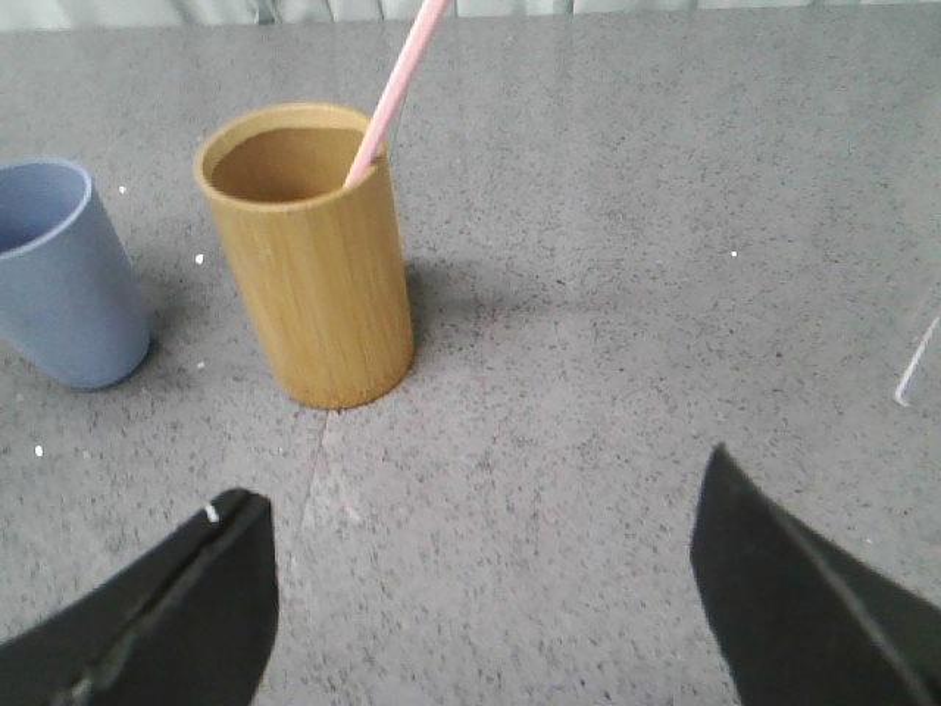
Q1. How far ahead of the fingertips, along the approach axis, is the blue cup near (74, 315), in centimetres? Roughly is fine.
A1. 24 centimetres

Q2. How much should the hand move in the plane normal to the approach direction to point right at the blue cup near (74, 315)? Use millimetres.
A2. Left 195 millimetres, down 44 millimetres

